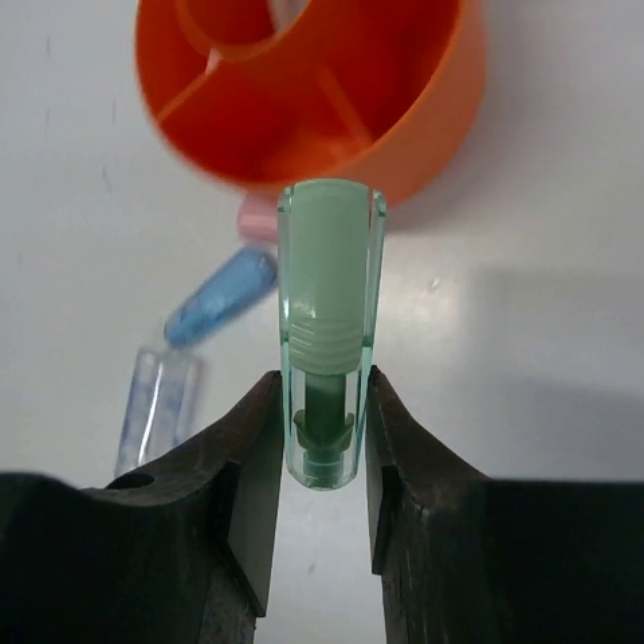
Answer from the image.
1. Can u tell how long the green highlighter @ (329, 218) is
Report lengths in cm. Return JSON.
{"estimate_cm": 8.2}
